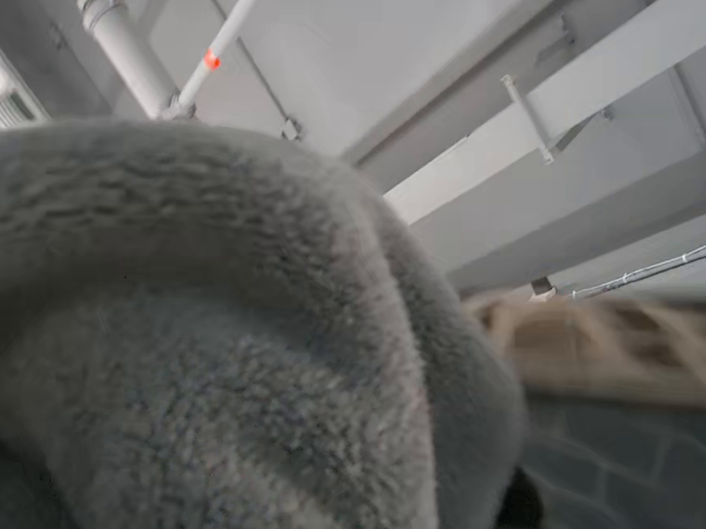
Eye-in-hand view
> depth from camera for the point at <417, 40>
(in m) Use a full sentence.
As far as I can tell, the point at <417, 40> is 2.05 m from the camera.
> Does the point at <533, 52> lie beyond 3 m of the camera?
no
> Measure how far the point at <533, 52> and the point at <417, 40> are from each other. (in m) Use a full sentence.
distance from the point at <533, 52> to the point at <417, 40> is roughly 0.40 m
> What's the depth to the point at <299, 250> (m)? Use a full sentence.
The depth of the point at <299, 250> is 0.06 m.
> Tell me the distance from the camera to the point at <533, 126>. (in m) Use a full sentence.
From the viewpoint of this photo, the point at <533, 126> is 1.61 m away.
> What's the camera's distance to the point at <418, 91> (m)? Use a full sentence.
The scene depth at the point at <418, 91> is 2.11 m.
> Quick one: depth of the point at <572, 17> (m)? Use a full sentence.
As far as I can tell, the point at <572, 17> is 1.81 m from the camera.
